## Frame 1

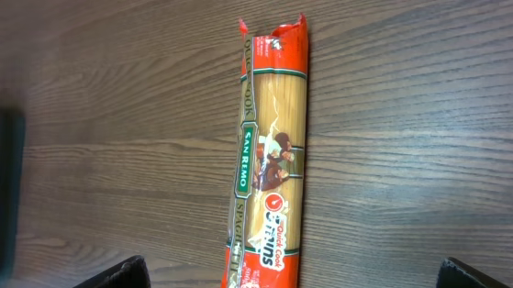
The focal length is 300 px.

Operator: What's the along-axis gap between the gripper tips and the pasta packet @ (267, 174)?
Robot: approximately 7.7 inches
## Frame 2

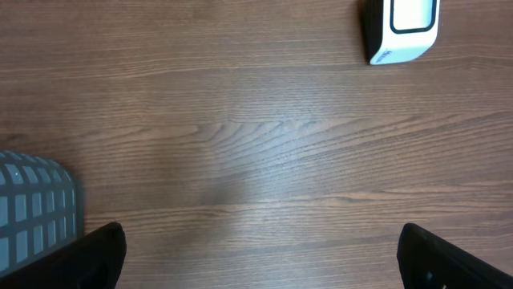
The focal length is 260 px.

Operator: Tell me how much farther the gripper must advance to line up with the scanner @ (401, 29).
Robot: approximately 13.5 inches
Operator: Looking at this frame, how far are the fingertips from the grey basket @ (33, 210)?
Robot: approximately 11.3 inches
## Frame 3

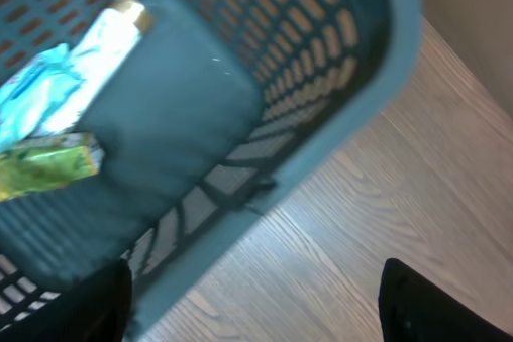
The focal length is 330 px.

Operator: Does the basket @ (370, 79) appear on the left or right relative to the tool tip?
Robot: right
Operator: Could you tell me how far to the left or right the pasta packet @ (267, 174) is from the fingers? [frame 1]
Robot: 1.0 inches left
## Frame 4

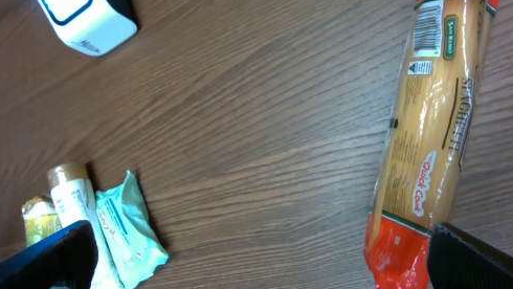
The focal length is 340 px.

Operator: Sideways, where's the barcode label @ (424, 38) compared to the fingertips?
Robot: 5.1 inches right
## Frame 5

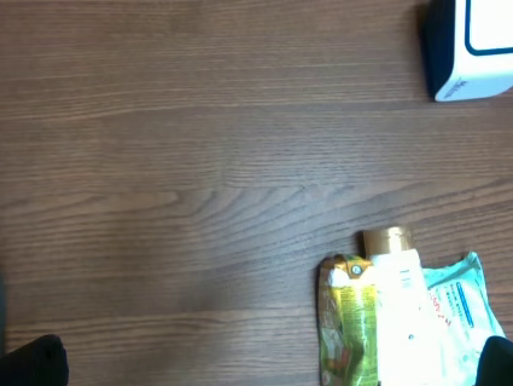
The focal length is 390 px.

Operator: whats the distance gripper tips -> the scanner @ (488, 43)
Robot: approximately 16.4 inches
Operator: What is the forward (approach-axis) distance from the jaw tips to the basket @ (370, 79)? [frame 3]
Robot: approximately 4.7 inches
